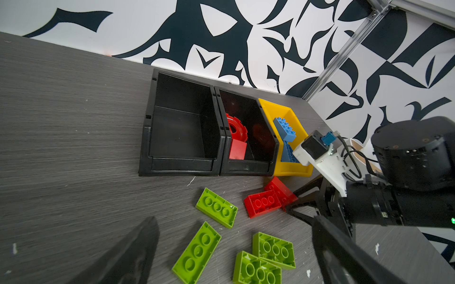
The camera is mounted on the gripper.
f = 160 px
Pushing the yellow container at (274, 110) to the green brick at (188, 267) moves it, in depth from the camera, closer
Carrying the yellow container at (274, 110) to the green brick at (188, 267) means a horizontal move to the left in the frame.
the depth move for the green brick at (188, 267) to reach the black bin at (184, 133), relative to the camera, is farther
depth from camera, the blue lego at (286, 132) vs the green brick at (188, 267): farther
